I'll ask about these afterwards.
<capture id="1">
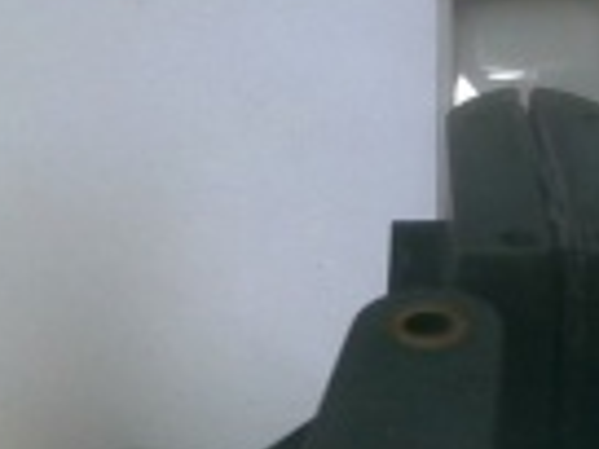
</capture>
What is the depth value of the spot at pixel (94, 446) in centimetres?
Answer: 24.4 centimetres
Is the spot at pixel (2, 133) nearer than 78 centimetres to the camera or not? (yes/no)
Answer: Yes
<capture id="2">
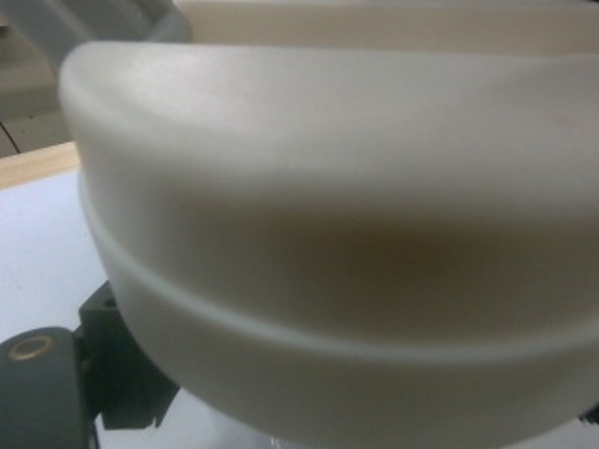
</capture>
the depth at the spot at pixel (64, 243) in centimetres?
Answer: 20.4 centimetres
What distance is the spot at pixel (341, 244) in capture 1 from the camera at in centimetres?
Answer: 27.2 centimetres
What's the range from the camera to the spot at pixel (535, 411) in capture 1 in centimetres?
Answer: 8.4 centimetres
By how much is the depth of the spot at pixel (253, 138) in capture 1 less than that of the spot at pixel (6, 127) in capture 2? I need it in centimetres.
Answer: 82.8 centimetres
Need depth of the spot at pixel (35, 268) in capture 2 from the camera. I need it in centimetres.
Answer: 19.0 centimetres
